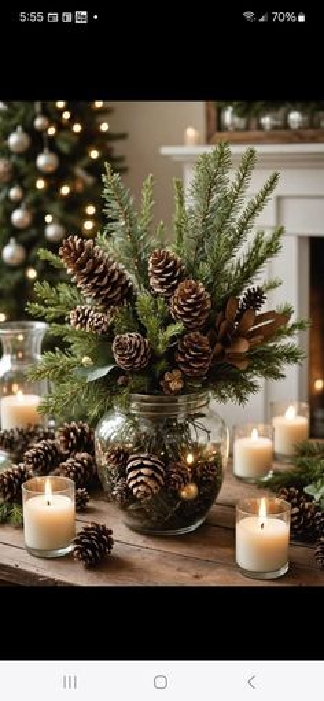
Verify: width of the lit candle seen at column 262, row 538 > 0.035 m? Answer: Yes
Determine whether the pine cone seen at column 95, row 272 is narrower than 0.1 m. Answer: Yes
Can you tell whether the glass candle holder seen at column 48, row 516 is broader than 0.04 m? Answer: Yes
Estimate the clear glass vase seen at column 162, row 461's real width, not how big it looks in the image. Measure in m. Answer: Approx. 0.18 m
Tell me how long the glass candle holder seen at column 48, row 516 is, end to end. Measure in m. Answer: Approx. 0.10 m
The pine cone seen at column 95, row 272 — how long is it in m? Answer: Approx. 0.11 m
